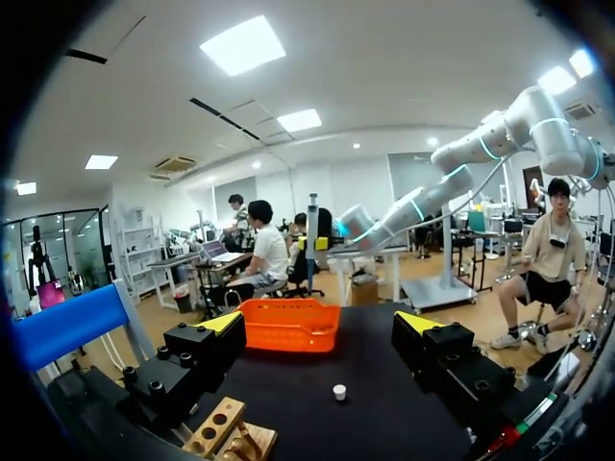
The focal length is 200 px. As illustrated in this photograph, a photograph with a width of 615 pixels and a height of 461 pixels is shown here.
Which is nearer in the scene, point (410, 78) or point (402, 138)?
point (410, 78)

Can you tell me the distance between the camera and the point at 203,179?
4.650 metres

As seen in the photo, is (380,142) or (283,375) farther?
(380,142)

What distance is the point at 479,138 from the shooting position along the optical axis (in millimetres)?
370

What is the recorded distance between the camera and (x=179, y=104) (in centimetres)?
151.8

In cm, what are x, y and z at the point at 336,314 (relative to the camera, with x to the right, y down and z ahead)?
(5.4, 20.1, 52.3)

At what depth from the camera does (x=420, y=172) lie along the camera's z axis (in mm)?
4802

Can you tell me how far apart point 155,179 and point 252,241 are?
326.0cm

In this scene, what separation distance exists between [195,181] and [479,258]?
681.3 cm

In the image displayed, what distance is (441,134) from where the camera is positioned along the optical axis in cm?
324.8

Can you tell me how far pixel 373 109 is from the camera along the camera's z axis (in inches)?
102.77

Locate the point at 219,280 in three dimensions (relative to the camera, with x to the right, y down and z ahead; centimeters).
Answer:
(-142.1, 60.1, 271.1)

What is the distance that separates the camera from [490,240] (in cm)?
303.9

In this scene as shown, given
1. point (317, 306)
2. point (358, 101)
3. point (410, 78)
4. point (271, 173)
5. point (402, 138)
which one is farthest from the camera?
point (271, 173)

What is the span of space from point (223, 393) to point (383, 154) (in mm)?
5596

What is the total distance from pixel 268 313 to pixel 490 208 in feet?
13.764

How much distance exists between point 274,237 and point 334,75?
6.247 feet

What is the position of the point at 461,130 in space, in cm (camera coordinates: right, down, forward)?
(294.4, -223.3, 291.1)

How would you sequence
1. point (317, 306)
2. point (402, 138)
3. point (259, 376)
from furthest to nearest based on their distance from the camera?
1. point (402, 138)
2. point (317, 306)
3. point (259, 376)

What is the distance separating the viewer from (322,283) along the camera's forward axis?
324.5cm

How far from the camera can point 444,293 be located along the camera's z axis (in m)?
1.914

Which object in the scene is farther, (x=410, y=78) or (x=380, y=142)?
(x=380, y=142)

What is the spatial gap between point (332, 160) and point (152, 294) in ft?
17.833
